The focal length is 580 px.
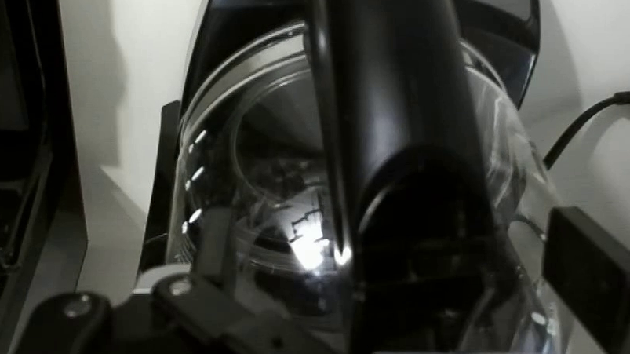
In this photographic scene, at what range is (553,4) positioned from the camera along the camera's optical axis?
292 millimetres

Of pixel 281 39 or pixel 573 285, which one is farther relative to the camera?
pixel 281 39

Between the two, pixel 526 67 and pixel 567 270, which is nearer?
pixel 567 270

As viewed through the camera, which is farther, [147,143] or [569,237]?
[147,143]

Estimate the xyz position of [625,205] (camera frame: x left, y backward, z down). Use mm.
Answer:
(-207, -398, 19)

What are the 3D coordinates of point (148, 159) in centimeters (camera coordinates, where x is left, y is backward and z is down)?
(10.5, -35.8, -1.1)

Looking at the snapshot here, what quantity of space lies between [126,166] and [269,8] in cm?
17.6

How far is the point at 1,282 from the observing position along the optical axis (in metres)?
0.279

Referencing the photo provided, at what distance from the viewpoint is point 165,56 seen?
1.003ft

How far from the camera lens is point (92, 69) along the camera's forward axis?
0.309m

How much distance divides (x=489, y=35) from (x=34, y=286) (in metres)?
0.317

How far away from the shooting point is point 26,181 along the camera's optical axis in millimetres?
328

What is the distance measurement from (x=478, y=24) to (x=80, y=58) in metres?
0.205

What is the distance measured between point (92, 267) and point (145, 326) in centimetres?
34.7

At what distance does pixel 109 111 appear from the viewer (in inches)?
13.01

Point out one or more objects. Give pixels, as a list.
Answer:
- dark handle (390, 31)

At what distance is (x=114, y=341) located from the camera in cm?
10.7

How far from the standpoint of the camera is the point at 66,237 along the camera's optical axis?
1.275 ft
